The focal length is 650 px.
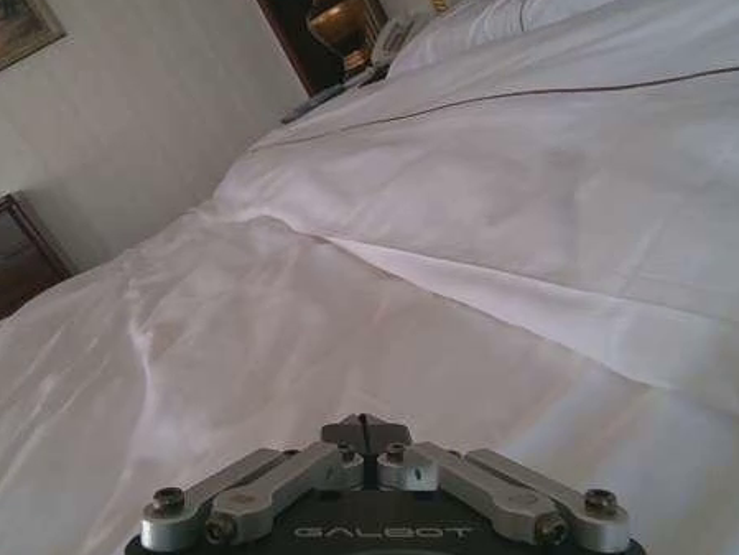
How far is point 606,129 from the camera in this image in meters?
0.42

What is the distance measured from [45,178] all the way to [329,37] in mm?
1693

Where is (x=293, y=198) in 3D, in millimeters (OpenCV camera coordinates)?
(-93, -96, 782)

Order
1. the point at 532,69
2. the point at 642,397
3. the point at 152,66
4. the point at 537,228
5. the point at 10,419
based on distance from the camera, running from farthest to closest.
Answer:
the point at 152,66 → the point at 10,419 → the point at 532,69 → the point at 537,228 → the point at 642,397

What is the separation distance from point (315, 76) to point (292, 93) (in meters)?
0.18

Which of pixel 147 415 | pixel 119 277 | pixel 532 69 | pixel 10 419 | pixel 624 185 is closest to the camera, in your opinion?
pixel 624 185

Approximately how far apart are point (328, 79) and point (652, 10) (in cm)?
303.1

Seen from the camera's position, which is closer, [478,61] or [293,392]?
[293,392]

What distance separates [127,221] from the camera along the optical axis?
128.31 inches

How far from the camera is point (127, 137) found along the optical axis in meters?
3.20

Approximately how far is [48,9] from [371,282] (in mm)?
3125

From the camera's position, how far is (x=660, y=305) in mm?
271

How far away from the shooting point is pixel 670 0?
1.692ft

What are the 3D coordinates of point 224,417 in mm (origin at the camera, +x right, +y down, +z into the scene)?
(-104, 100, 454)

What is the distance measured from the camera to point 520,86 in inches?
22.58

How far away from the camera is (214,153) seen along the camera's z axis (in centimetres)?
338.9

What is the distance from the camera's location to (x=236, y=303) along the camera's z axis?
635 millimetres

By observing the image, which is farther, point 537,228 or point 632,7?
point 632,7

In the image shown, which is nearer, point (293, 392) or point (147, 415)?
point (293, 392)

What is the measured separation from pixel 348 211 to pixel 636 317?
39.6 centimetres

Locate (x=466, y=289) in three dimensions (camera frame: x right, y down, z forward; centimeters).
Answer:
(6.0, 0.7, 41.0)

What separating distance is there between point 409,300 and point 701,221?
0.22 meters

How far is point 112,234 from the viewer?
10.617 feet
